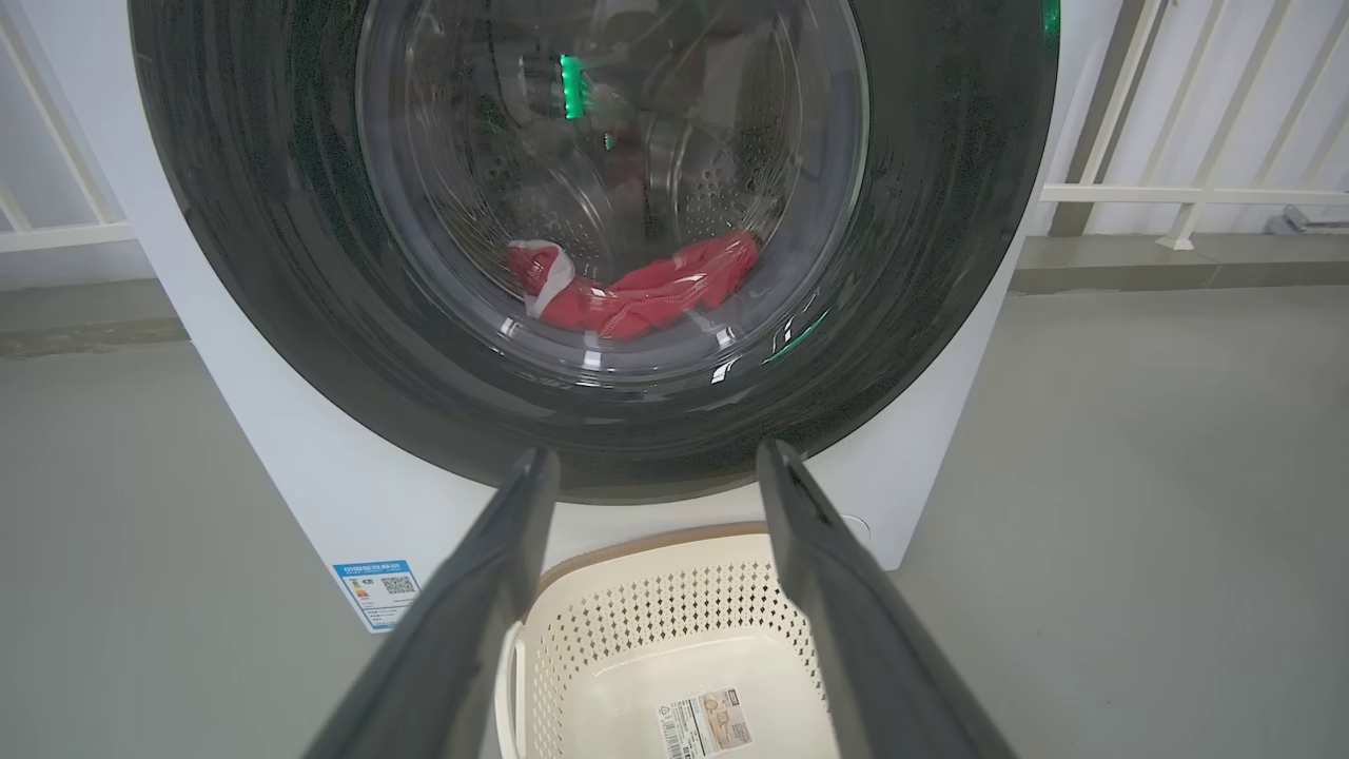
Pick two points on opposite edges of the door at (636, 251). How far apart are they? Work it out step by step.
Actual span ≈ 45.6 cm
Endpoints: (203, 251), (1002, 251)
Span in the image = 1002 - 203 = 799 px
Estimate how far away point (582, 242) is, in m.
0.417
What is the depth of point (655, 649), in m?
0.509
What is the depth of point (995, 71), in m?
0.269
